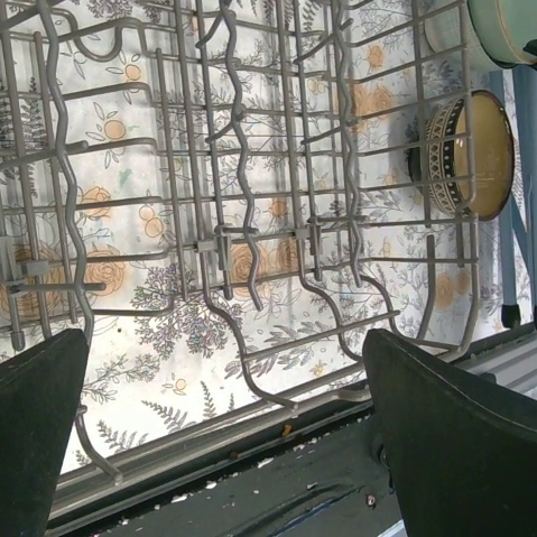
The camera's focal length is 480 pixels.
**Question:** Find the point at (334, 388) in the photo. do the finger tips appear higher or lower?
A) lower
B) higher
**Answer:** B

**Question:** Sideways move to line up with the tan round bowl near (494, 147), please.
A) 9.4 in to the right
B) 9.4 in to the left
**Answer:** A

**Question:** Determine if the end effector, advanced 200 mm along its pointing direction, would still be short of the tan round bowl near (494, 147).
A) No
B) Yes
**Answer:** B

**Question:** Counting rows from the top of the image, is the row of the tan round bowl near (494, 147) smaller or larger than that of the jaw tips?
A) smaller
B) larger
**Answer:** A

